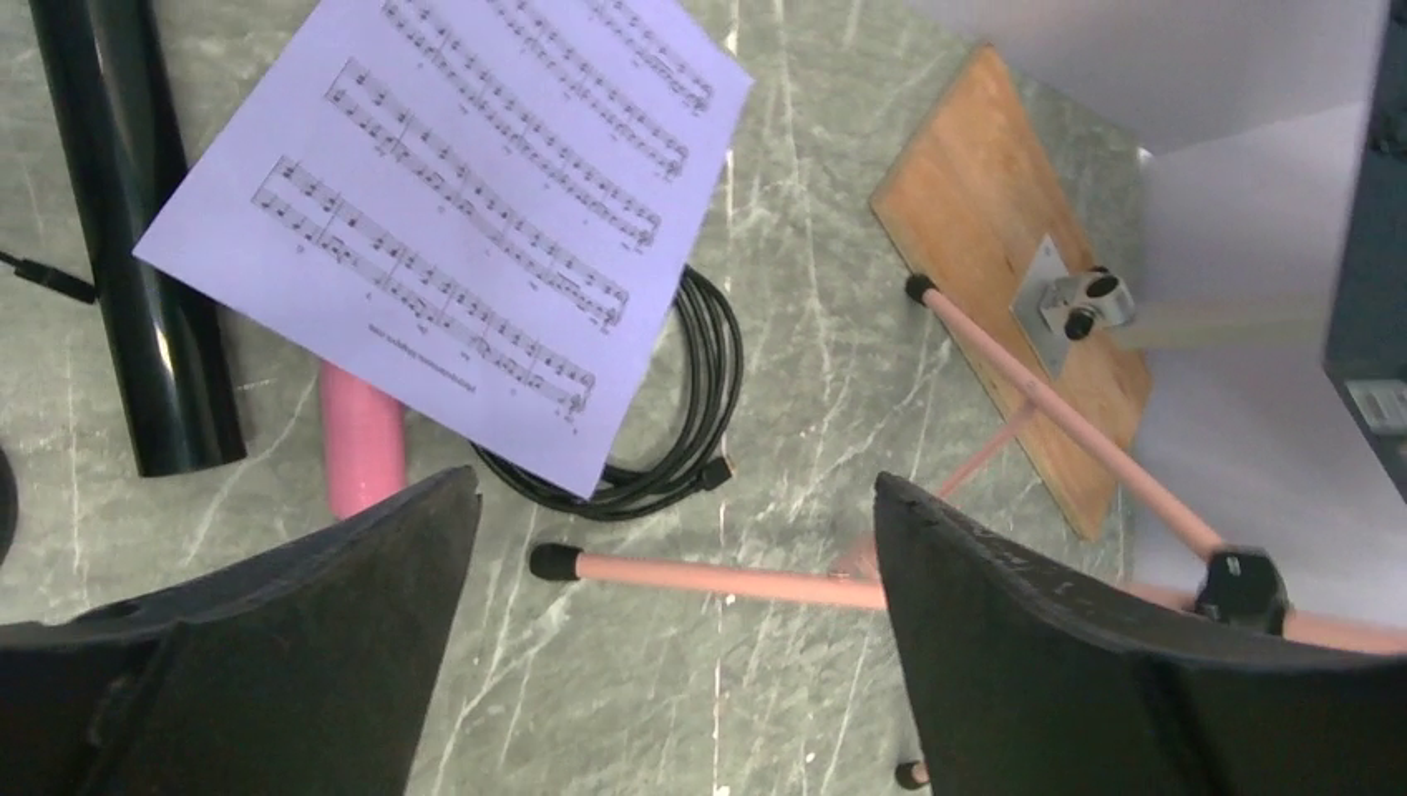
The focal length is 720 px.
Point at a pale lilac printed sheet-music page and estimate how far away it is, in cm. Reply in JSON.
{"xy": [448, 216], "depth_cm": 31.9}
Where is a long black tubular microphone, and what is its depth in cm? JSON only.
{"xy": [126, 249], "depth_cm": 25.2}
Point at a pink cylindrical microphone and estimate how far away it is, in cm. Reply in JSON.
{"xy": [360, 461], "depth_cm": 30.2}
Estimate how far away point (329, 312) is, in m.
0.277
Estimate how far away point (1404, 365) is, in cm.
30.1
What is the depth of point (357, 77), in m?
0.288
